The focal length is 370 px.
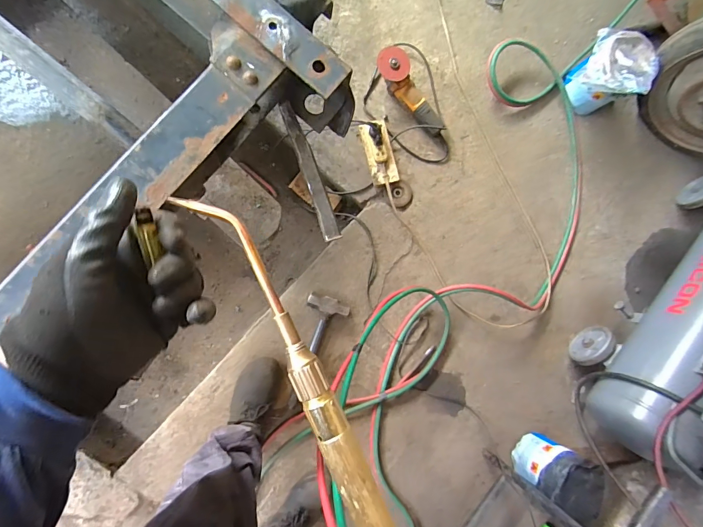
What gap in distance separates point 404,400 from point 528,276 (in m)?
0.60

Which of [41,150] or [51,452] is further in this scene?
[41,150]

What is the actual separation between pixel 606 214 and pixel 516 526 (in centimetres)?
114.3

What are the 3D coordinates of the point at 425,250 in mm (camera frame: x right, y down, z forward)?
(242, -42, 1209)

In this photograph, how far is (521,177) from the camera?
1.26 m

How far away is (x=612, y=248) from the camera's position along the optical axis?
129.3 cm

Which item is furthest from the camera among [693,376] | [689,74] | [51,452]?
[689,74]

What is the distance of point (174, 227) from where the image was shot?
0.29m

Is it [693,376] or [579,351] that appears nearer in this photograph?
[693,376]

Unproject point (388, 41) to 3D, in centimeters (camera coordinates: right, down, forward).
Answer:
(12.0, -70.6, 119.3)

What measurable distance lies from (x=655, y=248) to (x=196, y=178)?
5.000ft

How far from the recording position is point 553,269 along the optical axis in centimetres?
126.9

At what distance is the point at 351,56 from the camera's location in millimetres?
1176

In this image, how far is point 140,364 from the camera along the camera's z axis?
0.29 m

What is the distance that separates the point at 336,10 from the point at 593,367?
4.640 feet

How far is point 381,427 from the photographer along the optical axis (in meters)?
1.17

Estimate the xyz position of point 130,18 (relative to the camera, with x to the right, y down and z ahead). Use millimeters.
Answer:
(-672, -747, 1159)

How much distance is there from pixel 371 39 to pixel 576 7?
2.411ft

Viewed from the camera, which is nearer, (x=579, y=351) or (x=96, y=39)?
(x=96, y=39)

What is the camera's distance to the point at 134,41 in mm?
1185

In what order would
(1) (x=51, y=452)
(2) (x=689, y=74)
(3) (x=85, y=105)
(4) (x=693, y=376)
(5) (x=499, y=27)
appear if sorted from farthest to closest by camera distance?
(5) (x=499, y=27)
(2) (x=689, y=74)
(4) (x=693, y=376)
(3) (x=85, y=105)
(1) (x=51, y=452)

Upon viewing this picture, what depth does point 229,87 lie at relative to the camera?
0.40 metres

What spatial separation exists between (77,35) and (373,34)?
2.607 feet
